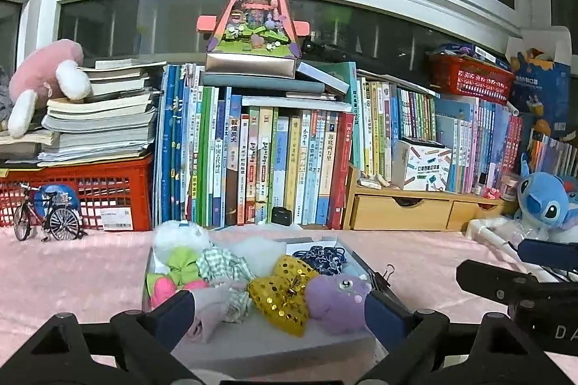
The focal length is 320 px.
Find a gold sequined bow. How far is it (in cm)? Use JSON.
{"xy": [277, 294], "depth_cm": 34.7}
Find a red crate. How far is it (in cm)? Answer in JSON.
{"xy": [453, 74], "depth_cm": 60.2}
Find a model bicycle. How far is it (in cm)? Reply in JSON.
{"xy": [61, 223], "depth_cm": 46.0}
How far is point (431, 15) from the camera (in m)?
0.63
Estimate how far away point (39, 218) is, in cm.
45.5
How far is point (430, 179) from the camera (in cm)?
61.9
